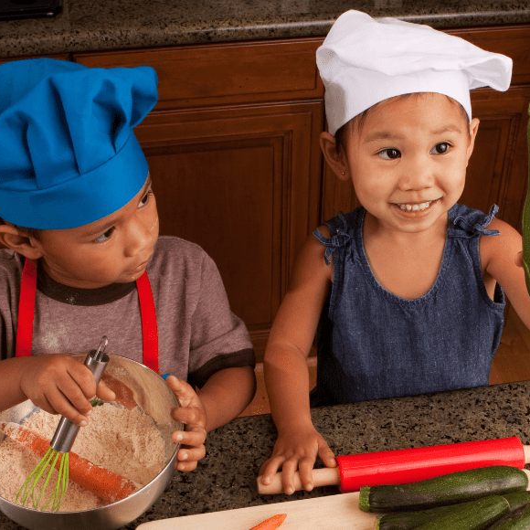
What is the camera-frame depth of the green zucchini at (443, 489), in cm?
76.8
